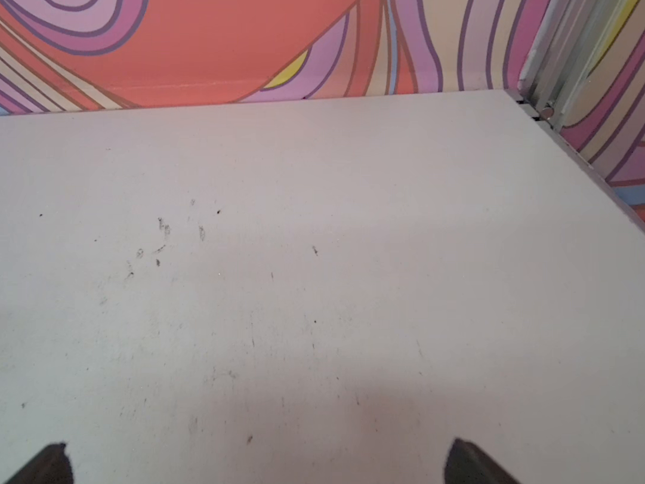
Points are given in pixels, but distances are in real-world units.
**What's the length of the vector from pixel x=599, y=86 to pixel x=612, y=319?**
9.9 inches

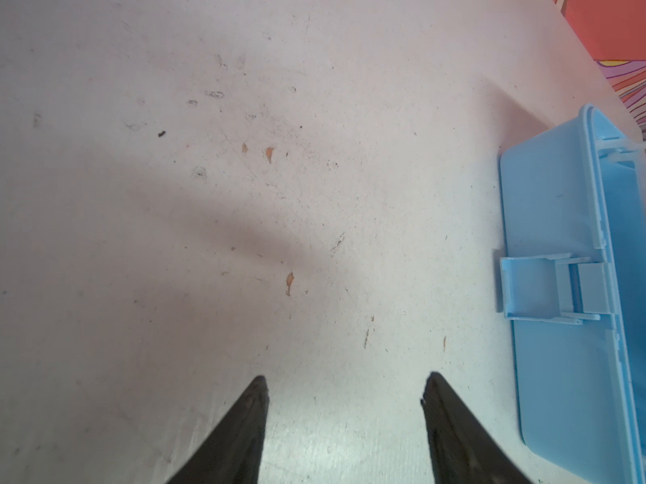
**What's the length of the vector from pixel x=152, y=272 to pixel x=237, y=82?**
3.8 inches

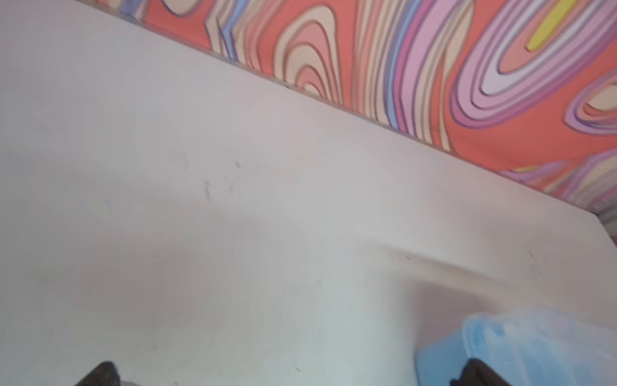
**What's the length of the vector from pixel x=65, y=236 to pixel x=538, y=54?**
25.2 inches

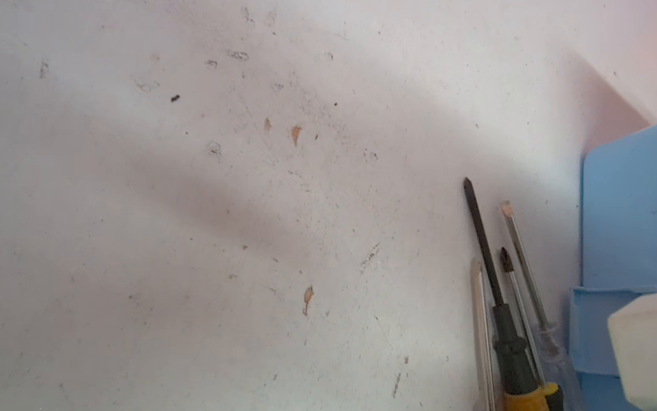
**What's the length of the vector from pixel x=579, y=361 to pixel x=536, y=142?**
5.1 inches

